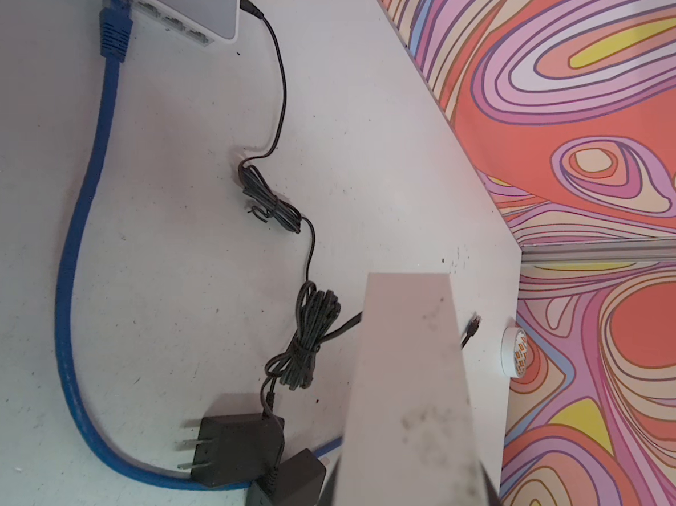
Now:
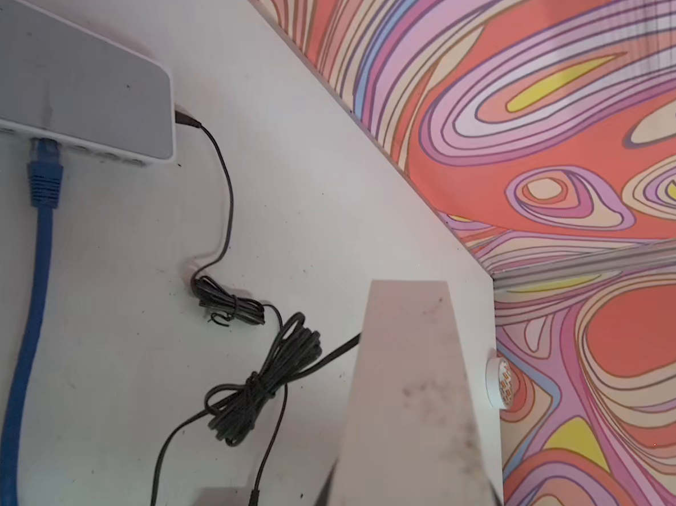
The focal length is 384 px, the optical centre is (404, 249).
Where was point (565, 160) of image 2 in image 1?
[621, 131]
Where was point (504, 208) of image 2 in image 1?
[547, 177]
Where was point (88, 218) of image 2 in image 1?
[150, 82]
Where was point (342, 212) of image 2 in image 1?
[386, 144]
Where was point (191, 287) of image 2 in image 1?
[238, 174]
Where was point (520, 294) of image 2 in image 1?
[547, 270]
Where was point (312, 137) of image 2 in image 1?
[366, 61]
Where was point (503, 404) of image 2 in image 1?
[515, 373]
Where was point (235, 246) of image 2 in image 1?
[282, 147]
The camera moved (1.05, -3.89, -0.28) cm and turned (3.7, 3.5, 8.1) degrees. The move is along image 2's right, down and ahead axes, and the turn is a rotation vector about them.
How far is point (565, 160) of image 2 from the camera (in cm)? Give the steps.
Match in image 1: (621, 131)
Lens distortion: small, but non-square pixels can throw off triangulation
Depth ≈ 61.5 cm
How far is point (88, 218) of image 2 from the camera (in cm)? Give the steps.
Match in image 1: (150, 82)
Lens distortion: small, but non-square pixels can throw off triangulation
Depth ≈ 23.0 cm
